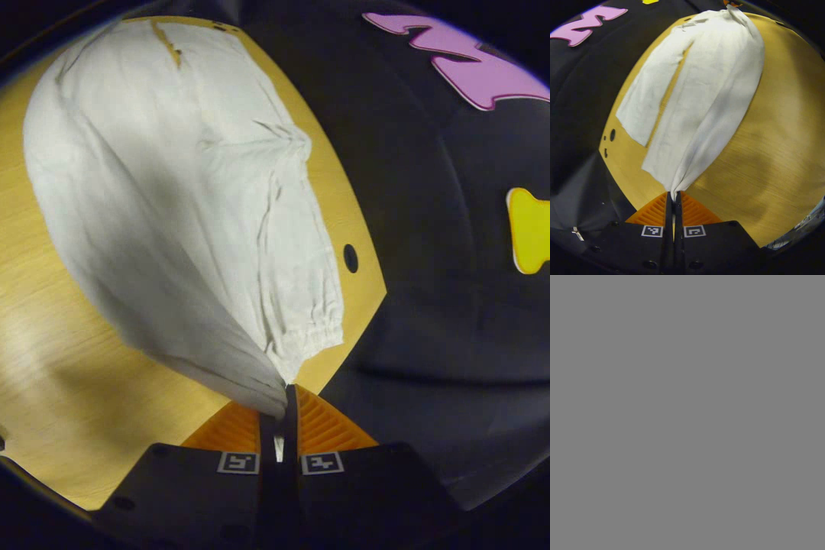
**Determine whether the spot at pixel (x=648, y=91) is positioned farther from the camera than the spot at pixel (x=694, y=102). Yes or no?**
yes

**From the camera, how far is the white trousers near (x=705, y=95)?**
22.5 cm

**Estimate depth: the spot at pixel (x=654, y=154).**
28.2 cm

